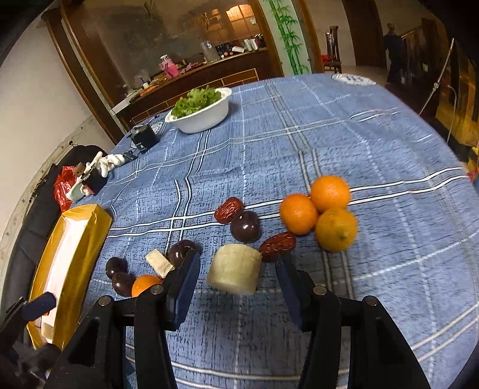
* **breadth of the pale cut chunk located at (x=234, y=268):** 0.03 meters
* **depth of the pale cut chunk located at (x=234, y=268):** 0.12 meters
